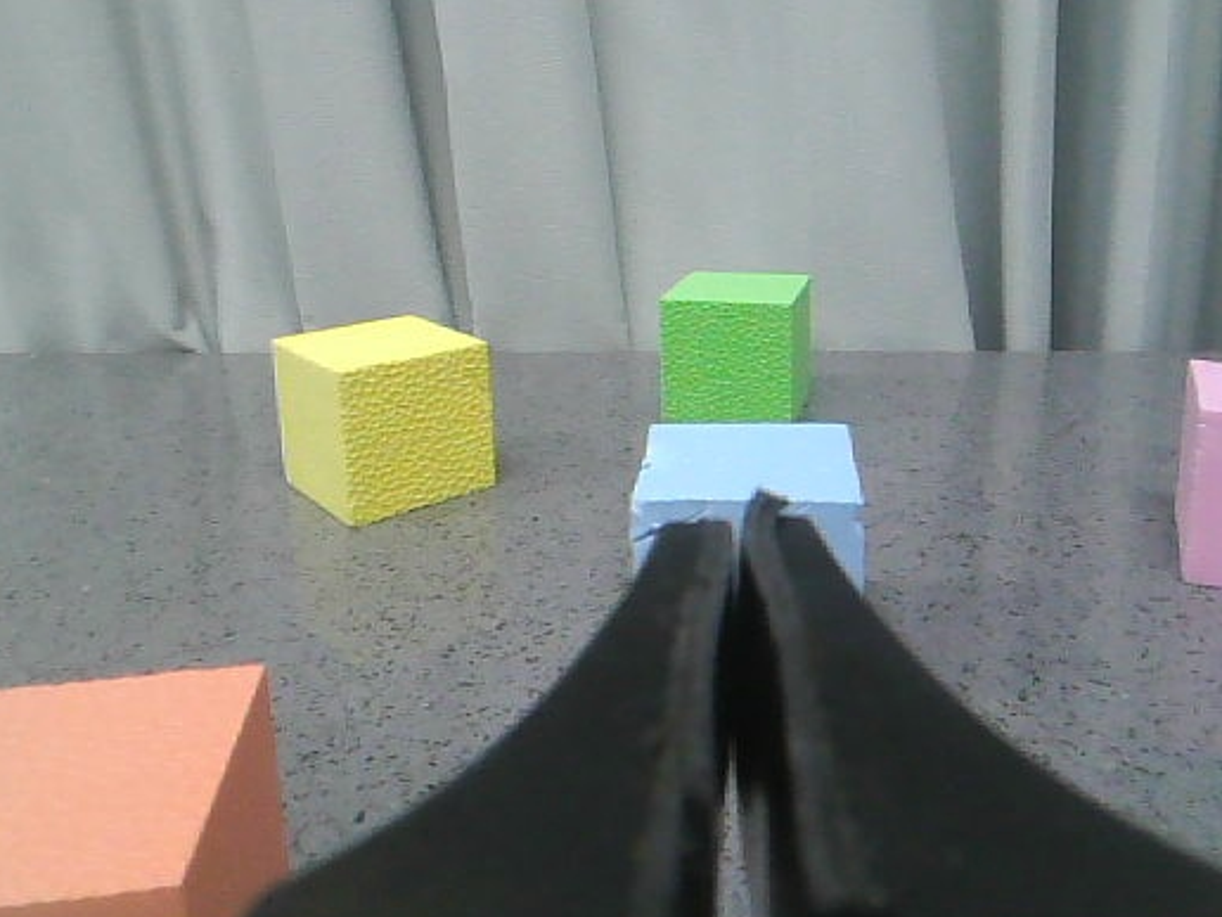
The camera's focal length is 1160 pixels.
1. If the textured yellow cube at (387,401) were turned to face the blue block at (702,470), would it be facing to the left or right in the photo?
right
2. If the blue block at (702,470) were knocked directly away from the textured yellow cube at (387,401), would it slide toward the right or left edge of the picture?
right
